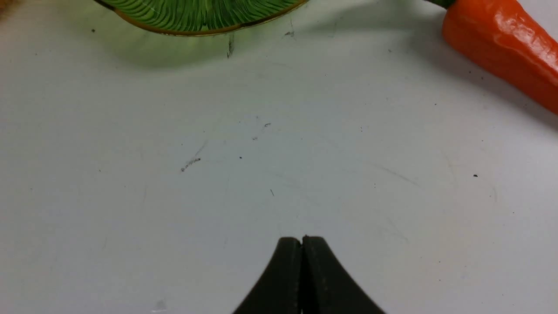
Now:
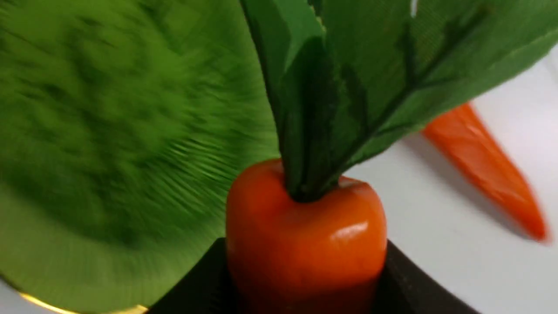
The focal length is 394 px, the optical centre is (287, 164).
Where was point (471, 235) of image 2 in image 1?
out of view
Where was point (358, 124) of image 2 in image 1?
moved
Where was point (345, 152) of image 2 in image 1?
moved
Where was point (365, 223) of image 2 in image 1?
moved
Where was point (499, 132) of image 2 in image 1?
out of view
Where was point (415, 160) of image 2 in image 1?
out of view
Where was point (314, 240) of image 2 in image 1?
out of view
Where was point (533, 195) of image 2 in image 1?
out of view
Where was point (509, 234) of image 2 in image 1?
out of view
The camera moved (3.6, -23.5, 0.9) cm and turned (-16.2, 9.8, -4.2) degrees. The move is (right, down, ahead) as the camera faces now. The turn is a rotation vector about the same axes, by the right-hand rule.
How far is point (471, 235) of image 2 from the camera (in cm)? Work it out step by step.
Match in image 1: out of view, so can't triangulate
Estimated depth ≈ 25.8 cm
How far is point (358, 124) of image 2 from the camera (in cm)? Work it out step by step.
Match in image 1: it moved, so can't triangulate
Estimated depth ≈ 7.2 cm
